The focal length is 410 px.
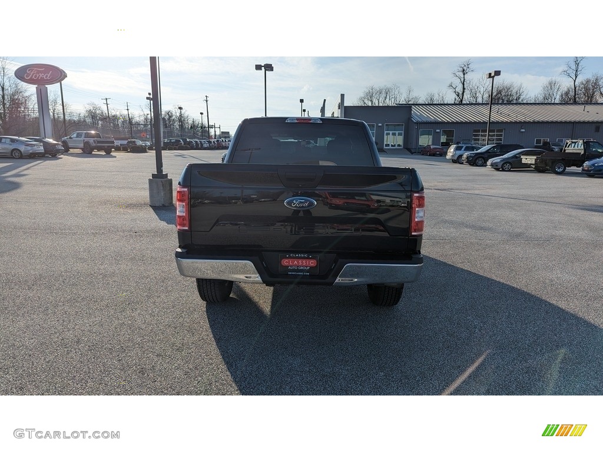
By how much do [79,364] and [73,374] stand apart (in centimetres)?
15

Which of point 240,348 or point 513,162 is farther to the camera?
point 513,162

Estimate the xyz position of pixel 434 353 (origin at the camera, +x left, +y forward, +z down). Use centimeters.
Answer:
(-112, 345, 107)

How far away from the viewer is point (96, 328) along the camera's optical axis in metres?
3.81

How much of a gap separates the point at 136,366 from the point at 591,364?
360 cm

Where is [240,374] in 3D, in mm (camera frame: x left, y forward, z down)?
(457, 3074, 1111)

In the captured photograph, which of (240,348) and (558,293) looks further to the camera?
(558,293)

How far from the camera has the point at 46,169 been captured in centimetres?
2108

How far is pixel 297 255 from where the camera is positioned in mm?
3467

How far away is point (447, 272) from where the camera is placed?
565 cm

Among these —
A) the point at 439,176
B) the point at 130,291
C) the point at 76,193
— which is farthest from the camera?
the point at 439,176

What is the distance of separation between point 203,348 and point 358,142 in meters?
3.03

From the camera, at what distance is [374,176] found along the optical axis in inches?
133

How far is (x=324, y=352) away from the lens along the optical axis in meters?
3.43

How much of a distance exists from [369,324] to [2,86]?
69.6 metres

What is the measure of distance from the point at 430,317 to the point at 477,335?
0.49 meters

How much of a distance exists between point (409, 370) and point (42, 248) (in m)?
6.11

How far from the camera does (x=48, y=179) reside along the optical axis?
16312mm

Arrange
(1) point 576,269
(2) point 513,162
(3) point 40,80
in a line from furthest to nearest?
(3) point 40,80, (2) point 513,162, (1) point 576,269

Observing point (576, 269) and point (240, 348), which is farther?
point (576, 269)

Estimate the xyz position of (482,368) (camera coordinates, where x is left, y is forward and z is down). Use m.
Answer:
(-1.43, 3.23, 1.12)

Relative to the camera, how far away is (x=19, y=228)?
26.1ft

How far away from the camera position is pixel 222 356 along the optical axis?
3.32 meters
